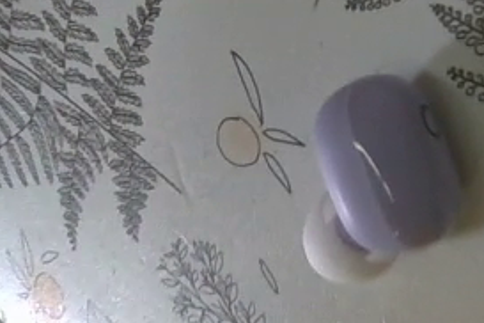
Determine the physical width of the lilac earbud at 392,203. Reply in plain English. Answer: That'd be about 1.6cm.
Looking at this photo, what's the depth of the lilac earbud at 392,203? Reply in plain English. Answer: Estimated at 8.1cm.
